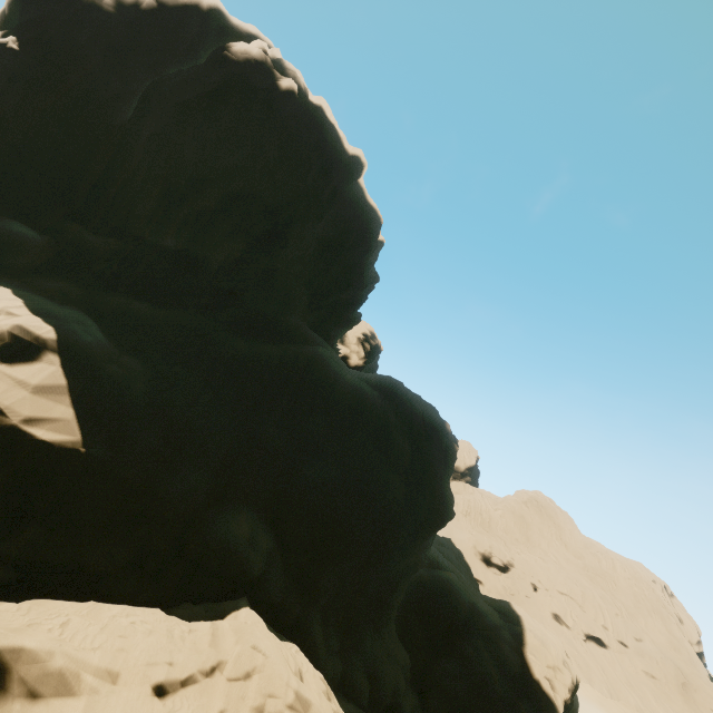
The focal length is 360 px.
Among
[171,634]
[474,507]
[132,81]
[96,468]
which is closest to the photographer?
[171,634]

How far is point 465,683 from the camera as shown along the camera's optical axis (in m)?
25.7

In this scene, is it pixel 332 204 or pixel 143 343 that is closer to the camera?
pixel 143 343

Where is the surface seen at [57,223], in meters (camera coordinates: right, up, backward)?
(-18.29, 8.14, -21.80)

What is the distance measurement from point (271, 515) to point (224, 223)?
2098 cm

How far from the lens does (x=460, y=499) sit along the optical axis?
78.1m

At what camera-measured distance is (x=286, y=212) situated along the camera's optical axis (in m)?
28.6

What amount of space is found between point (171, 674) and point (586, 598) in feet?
230

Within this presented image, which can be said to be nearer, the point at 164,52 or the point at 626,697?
the point at 164,52

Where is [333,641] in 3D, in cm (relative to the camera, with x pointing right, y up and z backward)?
(-137, -1702, -2131)

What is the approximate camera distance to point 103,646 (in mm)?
9430

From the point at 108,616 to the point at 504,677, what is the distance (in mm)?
28995

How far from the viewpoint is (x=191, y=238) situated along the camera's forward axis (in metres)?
27.0

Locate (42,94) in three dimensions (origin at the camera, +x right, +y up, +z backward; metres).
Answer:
(-17.77, 14.87, -20.20)

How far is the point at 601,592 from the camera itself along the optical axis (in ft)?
192

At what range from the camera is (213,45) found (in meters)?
24.3

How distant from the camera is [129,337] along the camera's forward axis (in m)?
20.6

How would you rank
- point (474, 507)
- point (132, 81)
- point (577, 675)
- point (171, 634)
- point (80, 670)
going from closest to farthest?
point (80, 670) < point (171, 634) < point (132, 81) < point (577, 675) < point (474, 507)

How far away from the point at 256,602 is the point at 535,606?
6089 centimetres

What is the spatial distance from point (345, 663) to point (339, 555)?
636 centimetres

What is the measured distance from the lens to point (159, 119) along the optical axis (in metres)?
22.5

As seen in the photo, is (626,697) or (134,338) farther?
(626,697)

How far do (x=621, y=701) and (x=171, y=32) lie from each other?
3283 inches
